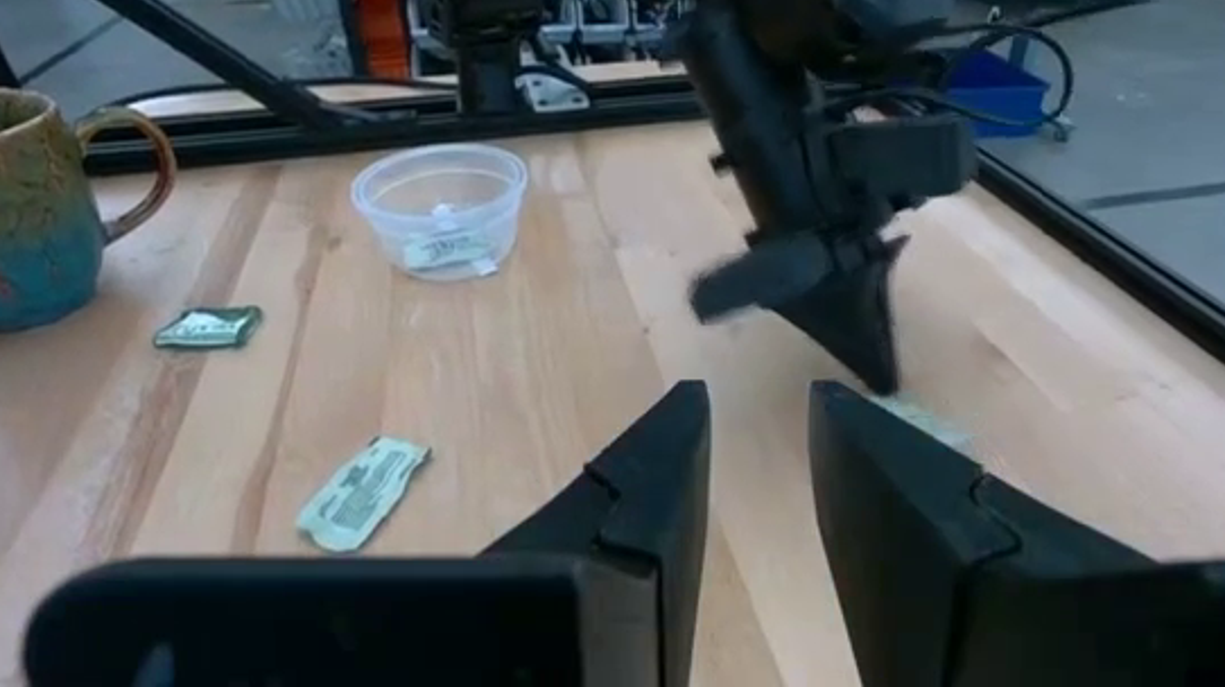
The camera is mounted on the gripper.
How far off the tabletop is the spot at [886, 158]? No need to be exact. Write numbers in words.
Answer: Twelve centimetres
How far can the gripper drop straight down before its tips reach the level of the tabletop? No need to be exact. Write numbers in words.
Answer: Eighteen centimetres
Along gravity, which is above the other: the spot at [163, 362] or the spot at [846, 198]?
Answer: The spot at [846, 198]
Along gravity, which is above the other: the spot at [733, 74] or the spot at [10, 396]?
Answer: The spot at [733, 74]
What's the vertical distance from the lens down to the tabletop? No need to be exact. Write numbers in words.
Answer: Twenty-six centimetres
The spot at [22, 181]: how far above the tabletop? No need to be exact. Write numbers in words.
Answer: Nine centimetres
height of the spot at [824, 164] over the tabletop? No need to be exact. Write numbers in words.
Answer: Eleven centimetres
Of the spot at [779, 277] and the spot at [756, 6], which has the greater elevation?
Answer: The spot at [756, 6]
